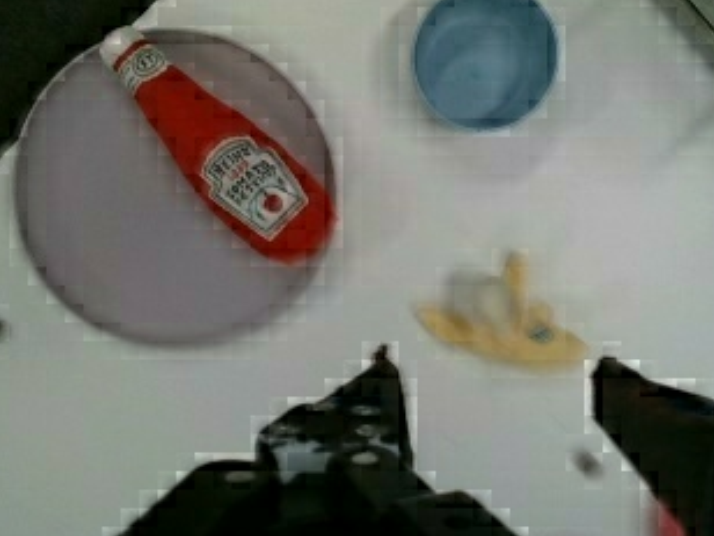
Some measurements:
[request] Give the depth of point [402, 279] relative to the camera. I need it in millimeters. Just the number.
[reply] 592
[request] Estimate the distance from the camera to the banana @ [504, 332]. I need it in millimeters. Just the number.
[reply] 593
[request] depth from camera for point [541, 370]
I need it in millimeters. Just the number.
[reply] 594
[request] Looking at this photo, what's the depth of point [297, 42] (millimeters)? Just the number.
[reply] 590
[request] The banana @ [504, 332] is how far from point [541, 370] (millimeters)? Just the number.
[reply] 43
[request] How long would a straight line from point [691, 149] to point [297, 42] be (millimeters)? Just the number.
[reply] 340
